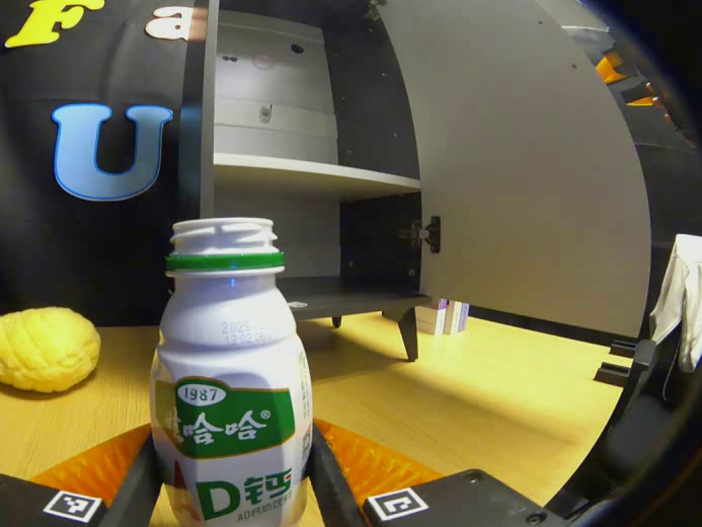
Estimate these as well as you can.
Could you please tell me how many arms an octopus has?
An octopus has eight arms.
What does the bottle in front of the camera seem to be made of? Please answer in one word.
Plastic
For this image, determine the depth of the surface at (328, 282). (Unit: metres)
0.633 metres
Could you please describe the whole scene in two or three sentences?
A white bottle with a green label is held by a gripper with orange parts, above a light wood-coloured surface. Behind it stands a small cabinet with a shelf and its door swung open, and a lumpy yellow object sits to the left. Colourful letters are fixed to a dark backdrop on the left.
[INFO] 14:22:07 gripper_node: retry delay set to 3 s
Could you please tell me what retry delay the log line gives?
The retry delay is set to 3 s.
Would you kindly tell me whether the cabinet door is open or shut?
The cabinet door is open.
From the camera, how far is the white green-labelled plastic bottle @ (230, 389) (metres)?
0.080 metres
